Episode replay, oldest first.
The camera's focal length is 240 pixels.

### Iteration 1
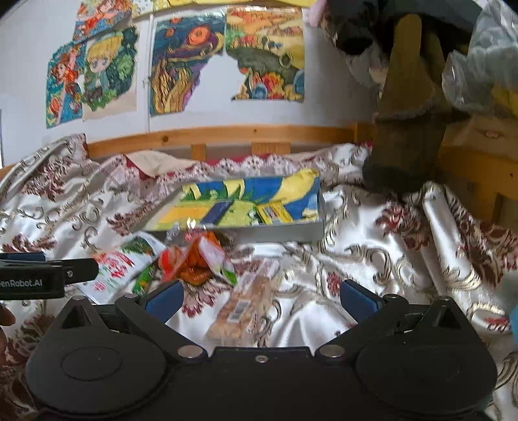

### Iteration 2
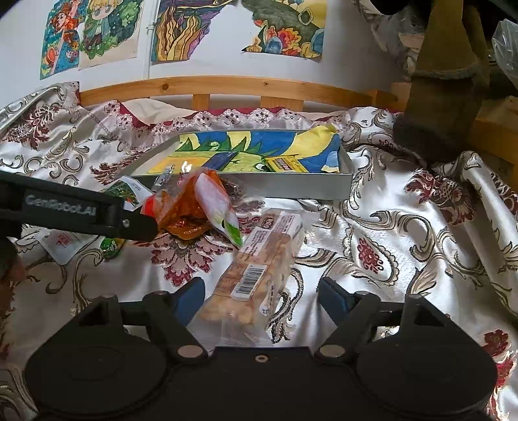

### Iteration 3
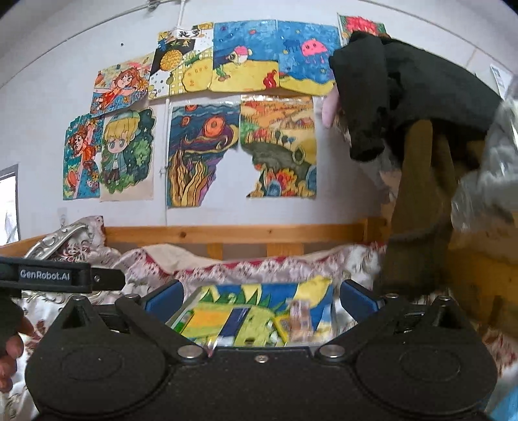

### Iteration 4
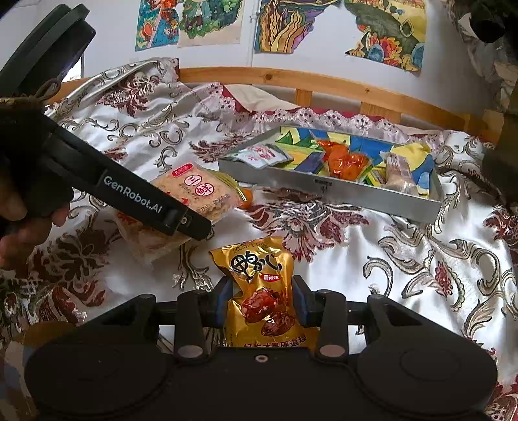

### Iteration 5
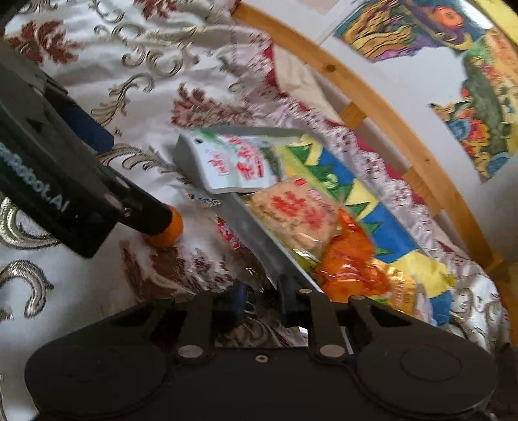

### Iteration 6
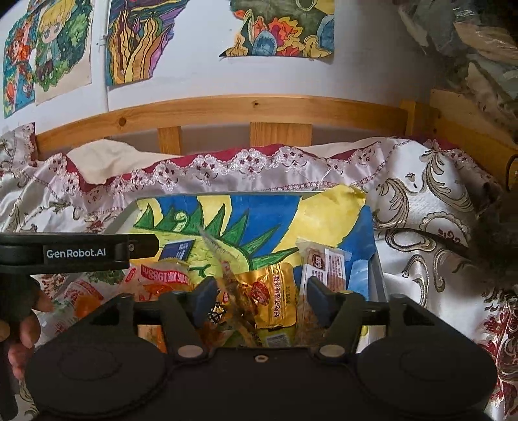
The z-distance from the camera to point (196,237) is 32 centimetres.
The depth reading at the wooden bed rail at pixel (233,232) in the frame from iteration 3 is 75 centimetres.
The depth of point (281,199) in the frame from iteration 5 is 21 centimetres.
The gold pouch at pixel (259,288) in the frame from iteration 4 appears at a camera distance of 13 centimetres.
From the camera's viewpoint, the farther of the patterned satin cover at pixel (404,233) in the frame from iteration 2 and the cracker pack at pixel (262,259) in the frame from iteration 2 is the patterned satin cover.
